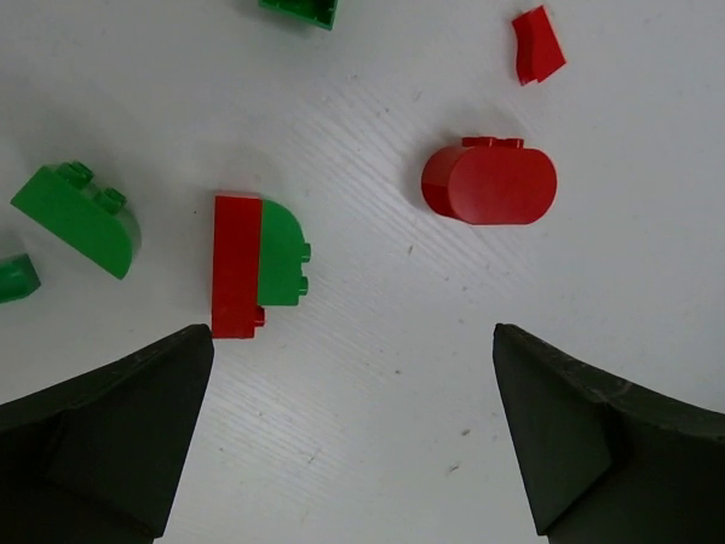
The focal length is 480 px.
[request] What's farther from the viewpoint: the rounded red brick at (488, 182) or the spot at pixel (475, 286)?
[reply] spot at pixel (475, 286)
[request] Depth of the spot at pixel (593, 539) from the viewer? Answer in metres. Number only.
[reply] 0.084
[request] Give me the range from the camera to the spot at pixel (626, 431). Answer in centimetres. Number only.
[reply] 7.2
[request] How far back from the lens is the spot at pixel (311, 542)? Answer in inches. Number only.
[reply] 11.5
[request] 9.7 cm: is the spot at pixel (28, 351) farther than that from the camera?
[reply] yes
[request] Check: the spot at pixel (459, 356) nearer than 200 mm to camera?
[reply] no
